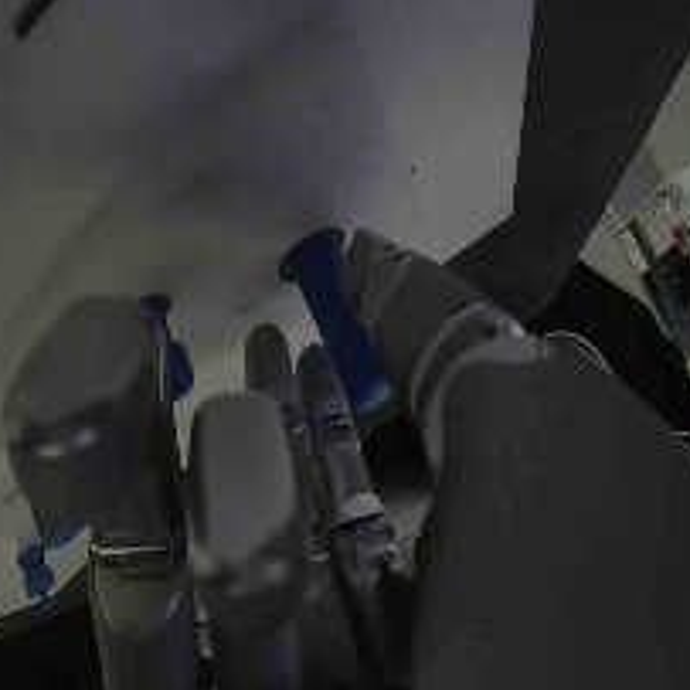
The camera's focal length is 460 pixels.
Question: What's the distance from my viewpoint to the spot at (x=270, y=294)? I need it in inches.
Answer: 6.0 inches

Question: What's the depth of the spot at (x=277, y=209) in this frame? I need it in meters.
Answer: 0.119 meters

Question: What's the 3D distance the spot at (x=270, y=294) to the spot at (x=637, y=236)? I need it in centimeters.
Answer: 157.2 centimeters

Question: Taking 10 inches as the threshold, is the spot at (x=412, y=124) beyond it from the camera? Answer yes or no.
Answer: no

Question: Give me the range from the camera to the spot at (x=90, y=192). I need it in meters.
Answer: 0.081 meters

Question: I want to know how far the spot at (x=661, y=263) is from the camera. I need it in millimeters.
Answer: 1346 millimeters

